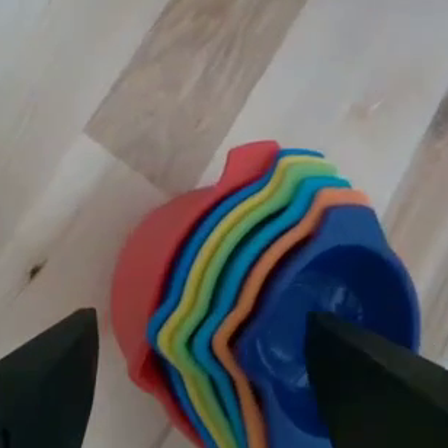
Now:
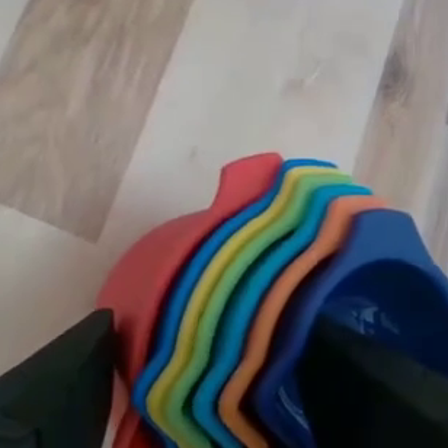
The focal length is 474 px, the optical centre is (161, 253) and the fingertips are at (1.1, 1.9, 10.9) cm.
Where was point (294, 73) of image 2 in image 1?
[360, 101]
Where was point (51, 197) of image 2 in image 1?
[156, 161]
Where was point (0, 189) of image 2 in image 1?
[120, 148]
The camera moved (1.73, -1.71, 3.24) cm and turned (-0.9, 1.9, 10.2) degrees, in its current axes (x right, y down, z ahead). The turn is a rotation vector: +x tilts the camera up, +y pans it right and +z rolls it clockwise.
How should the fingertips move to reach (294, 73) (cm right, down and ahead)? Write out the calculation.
In image 1: (360, 101)
Lens distortion: small
Without the rotation = (360, 101) rotated by (0.9, -1.9, -10.2) degrees = (313, 63)
Shift in x = 313 - 294 = 19 px
Pixels from centre = 313 - 161 = 152 px
Depth = (focal length * move right - pixels from centre * move ahead) / shift = (474 * 1.73 - 152 * 3.24) / 19 = (820.02 - 492.48) / 19 = 327.54 / 19 = 17.2 cm
Right of the camera = (x - centre x) * depth / focal length = (294 - 161) * 17.2 / 474 = 4.8 cm
Down from the camera = (y - centre y) * depth / focal length = (73 - 253) * 17.2 / 474 = -6.5 cm
From the fingertips = (right, down, depth) - fingertips = (4.8, -6.5, 17.2) - (1.1, 1.9, 10.9) = (3.7, -8.4, 6.3) cm
If I closed now, would that point be between the fingertips? no
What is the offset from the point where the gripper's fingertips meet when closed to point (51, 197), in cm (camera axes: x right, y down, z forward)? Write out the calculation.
In image 1: (156, 161)
Lens distortion: small
Without the rotation = (156, 161) rotated by (0.9, -1.9, -10.2) degrees = (123, 157)
Shift in x = 123 - 51 = 72 px
Pixels from centre = 123 - 161 = -38 px
Depth = (focal length * move right - pixels from centre * move ahead) / shift = (474 * 1.73 - (-38) * 3.24) / 72 = (820.02 - (-123.12)) / 72 = 943.14 / 72 = 13.1 cm
Right of the camera = (x - centre x) * depth / focal length = (51 - 161) * 13.1 / 474 = -3.0 cm
Down from the camera = (y - centre y) * depth / focal length = (197 - 253) * 13.1 / 474 = -1.5 cm
From the fingertips = (right, down, depth) - fingertips = (-3.0, -1.5, 13.1) - (1.1, 1.9, 10.9) = (-4.1, -3.4, 2.2) cm
If I closed now, would that point be between the fingertips? no
